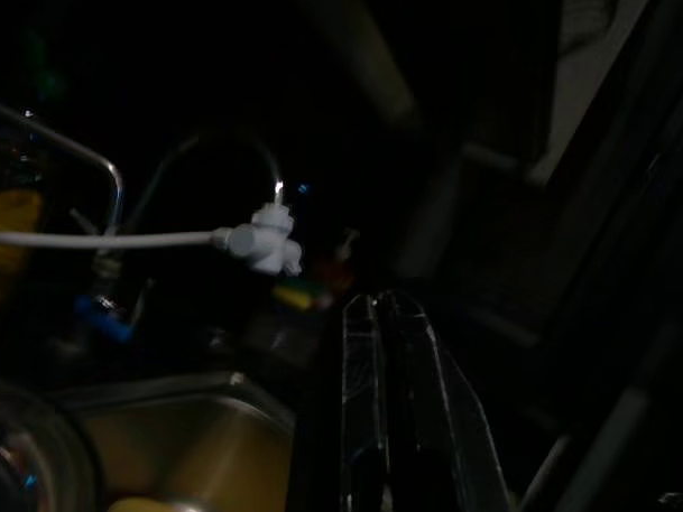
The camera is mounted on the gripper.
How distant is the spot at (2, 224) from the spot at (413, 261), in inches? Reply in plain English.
It's about 27.9 inches.
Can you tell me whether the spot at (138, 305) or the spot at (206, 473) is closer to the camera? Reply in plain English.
The spot at (138, 305) is in front.
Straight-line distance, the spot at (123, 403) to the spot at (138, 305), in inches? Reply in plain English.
~5.0 inches
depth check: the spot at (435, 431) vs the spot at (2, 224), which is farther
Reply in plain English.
My answer is the spot at (2, 224).
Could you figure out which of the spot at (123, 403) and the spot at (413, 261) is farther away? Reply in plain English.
The spot at (413, 261), it's more distant.
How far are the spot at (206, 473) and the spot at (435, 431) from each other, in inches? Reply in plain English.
Around 25.8 inches.
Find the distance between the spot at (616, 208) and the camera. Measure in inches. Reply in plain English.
Maybe 32.6 inches.
